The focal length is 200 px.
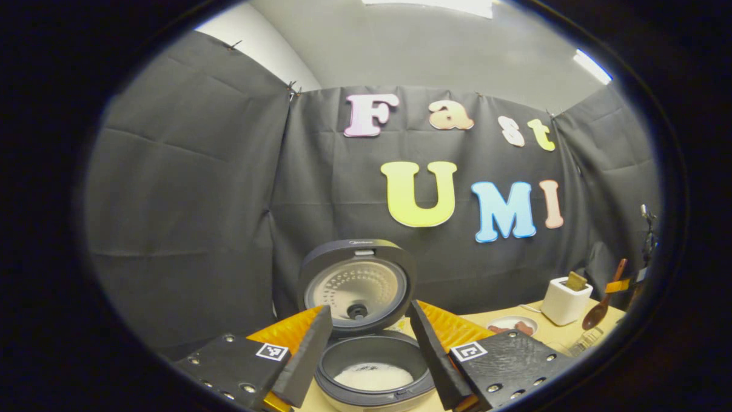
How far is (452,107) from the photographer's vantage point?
93.3 cm

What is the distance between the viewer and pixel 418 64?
191.7 centimetres

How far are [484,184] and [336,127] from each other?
0.831m

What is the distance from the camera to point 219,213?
1.944 feet

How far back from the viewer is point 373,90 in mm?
1019

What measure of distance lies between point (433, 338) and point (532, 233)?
1.044 m

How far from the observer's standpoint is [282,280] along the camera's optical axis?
2.654 feet

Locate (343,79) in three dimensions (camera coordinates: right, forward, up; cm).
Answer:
(-38.1, 248.9, 232.7)

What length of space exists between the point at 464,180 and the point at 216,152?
3.647ft

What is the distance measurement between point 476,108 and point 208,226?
5.033 ft

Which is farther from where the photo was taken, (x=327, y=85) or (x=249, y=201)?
(x=327, y=85)

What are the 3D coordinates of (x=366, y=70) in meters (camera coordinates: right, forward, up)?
(-0.021, 2.231, 2.299)

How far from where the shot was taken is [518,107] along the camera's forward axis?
89.9cm

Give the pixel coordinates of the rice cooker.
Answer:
(372, 367)

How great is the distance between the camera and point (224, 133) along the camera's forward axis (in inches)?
23.99

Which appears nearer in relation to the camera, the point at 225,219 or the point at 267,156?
the point at 225,219

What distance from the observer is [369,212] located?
33.07 inches

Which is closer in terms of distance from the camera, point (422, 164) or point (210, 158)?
point (210, 158)
